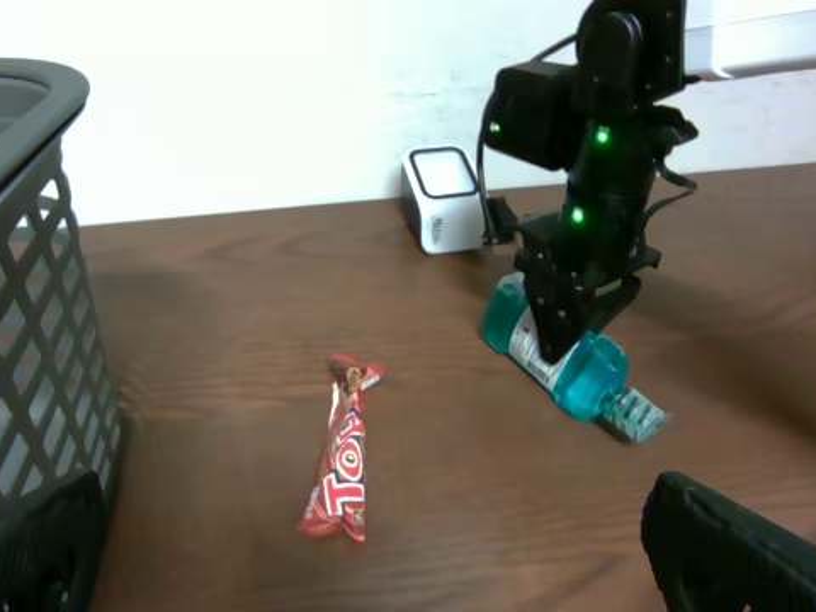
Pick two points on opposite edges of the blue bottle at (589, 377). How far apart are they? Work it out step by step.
Real span ~ 17.4 cm
Edges: (492, 299), (656, 431)
Apparent span = sqrt((656 - 492)**2 + (431 - 299)**2) = 211 px
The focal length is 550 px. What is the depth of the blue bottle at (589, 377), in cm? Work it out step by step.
Depth = focal length * real span / apparent span = 550 * 17.4 / 211 = 45.4 cm
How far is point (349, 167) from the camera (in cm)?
72.6
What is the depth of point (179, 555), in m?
0.373
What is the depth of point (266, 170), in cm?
70.5
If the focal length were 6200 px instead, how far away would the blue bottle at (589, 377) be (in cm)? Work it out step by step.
Depth = focal length * real span / apparent span = 6200 * 17.4 / 211 = 511.3 cm
